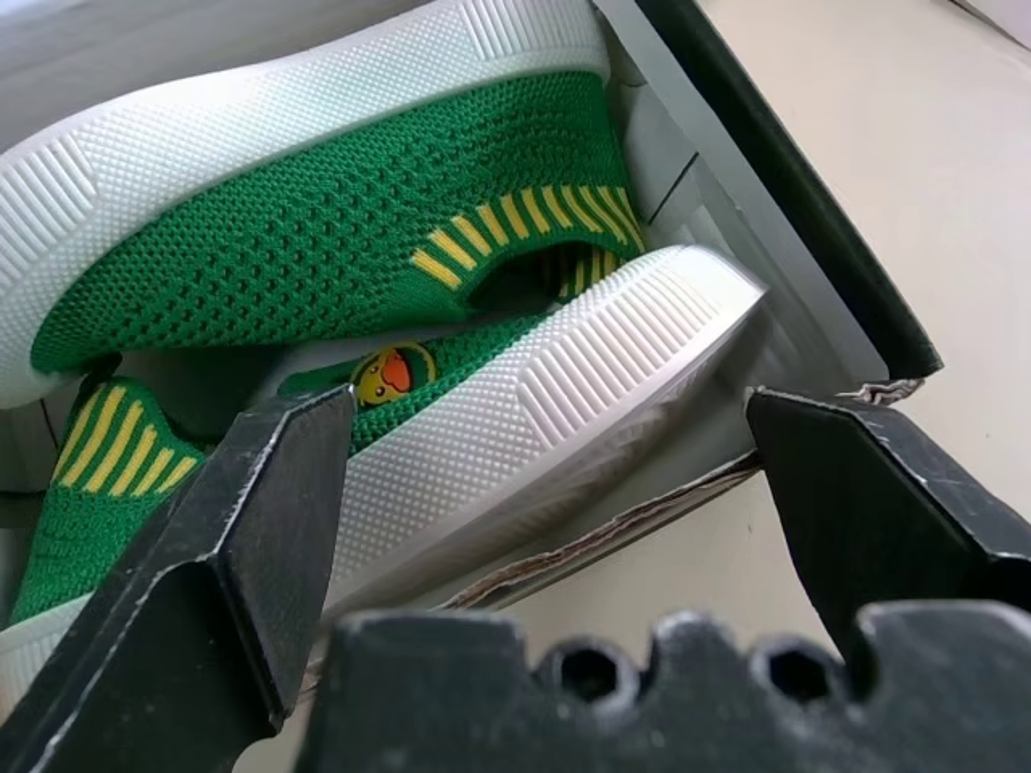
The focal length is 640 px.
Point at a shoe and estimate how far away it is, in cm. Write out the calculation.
Pixel: (342, 189)
Opposite edges: (271, 62), (323, 337)
Size in the image = sqrt((323 - 271)^2 + (337 - 62)^2) = 280 px
Real size: about 5.0 cm
Depth = focal length * real size / size in the image = 640 * 5.0 / 280 = 11.4 cm
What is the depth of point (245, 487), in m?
0.064
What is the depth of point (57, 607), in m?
0.098
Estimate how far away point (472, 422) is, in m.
0.102
